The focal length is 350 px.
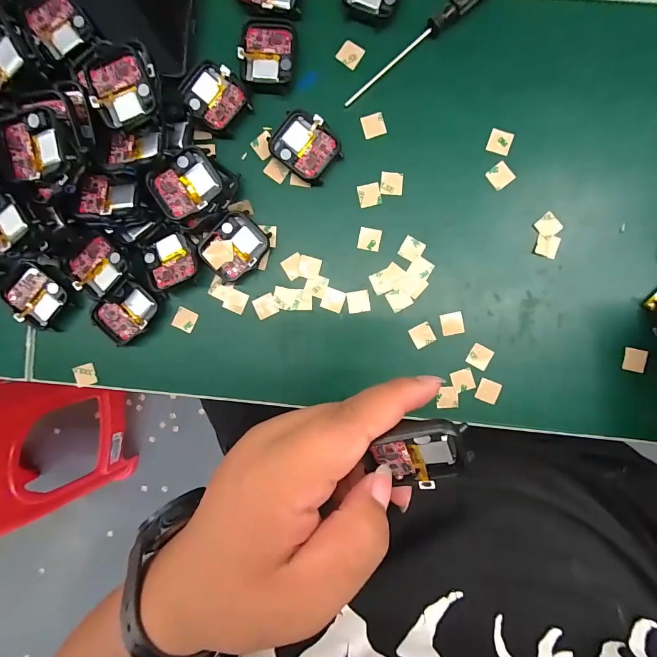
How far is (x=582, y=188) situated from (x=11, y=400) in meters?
0.859

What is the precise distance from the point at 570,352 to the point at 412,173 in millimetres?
170

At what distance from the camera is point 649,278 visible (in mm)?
247

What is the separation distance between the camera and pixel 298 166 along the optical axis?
0.245m

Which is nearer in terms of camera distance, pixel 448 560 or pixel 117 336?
pixel 448 560

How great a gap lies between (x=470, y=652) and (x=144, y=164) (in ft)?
1.038

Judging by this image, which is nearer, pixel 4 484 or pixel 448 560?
pixel 448 560

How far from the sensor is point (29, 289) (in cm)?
25.3

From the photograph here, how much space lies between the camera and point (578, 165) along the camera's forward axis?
24.7cm

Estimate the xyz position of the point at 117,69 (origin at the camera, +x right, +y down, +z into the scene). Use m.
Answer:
(-0.131, -0.161, 0.221)

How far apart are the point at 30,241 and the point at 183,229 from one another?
0.090m

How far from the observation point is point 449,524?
214 mm

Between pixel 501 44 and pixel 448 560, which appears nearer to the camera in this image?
pixel 448 560

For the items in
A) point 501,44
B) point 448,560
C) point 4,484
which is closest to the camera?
point 448,560

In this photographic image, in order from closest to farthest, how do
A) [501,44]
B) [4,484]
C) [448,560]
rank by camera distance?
[448,560], [501,44], [4,484]

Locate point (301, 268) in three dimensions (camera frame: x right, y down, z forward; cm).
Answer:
(-1.9, -4.3, 25.4)

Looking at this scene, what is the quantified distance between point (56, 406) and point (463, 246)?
81.5cm

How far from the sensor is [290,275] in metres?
0.254

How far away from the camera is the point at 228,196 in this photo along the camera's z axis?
0.242m

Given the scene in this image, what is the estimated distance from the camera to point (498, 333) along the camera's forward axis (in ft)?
0.826

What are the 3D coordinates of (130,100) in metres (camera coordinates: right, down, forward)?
(-0.125, -0.144, 0.223)

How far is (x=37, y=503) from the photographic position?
71.5 cm

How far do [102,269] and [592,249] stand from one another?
0.343 m
